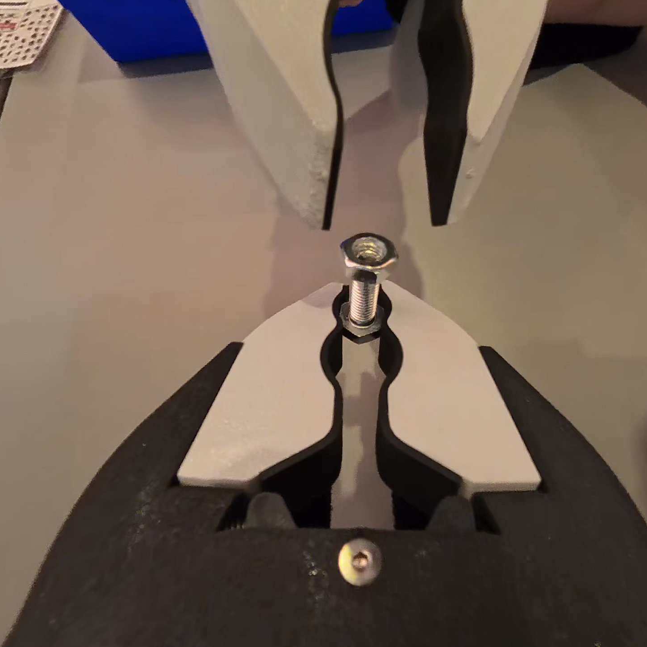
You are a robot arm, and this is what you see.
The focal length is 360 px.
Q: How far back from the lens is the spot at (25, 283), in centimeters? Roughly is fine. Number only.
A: 31
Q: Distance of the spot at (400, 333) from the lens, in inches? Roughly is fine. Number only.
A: 4
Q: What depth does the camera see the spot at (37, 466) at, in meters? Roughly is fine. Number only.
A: 0.26
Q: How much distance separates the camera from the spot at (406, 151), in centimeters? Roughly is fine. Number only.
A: 28
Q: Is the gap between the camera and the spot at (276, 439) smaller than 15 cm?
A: yep
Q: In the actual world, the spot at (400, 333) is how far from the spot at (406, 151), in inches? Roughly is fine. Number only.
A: 9
